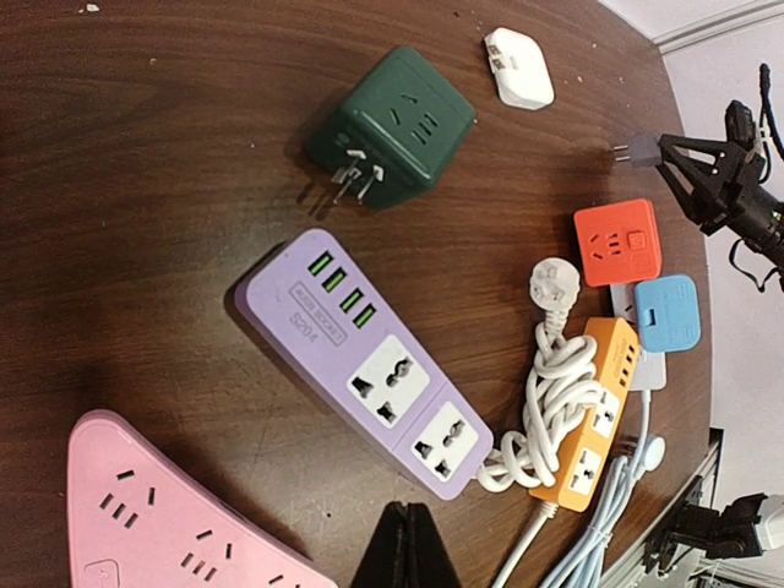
Q1. If the camera were focused on the red adapter at pixel (616, 233), would switching to the purple power strip at pixel (311, 303) mean focusing nearer?
A1. Yes

Q2. Is the left half of the image free of the socket at pixel (145, 527)?
A2. No

Q3. Suppose the image is a map with north at the top. Is the plug at pixel (387, 143) north of the orange power strip at pixel (583, 452)?
A3. Yes

Q4. Suppose a laser rangefinder on the camera measures both. Which reflection returns sooner, the purple power strip at pixel (311, 303) or the orange power strip at pixel (583, 452)?
A4. The purple power strip

Q5. In the camera image, which one lacks the other on its right side: the purple power strip at pixel (311, 303) or the socket at pixel (145, 527)?
A5. The purple power strip

Q6. Listing the orange power strip at pixel (583, 452) and the purple power strip at pixel (311, 303) by position from left to right, someone accidentally reversed the order. Which ended up first, the orange power strip at pixel (583, 452) or the purple power strip at pixel (311, 303)?
A6. The orange power strip

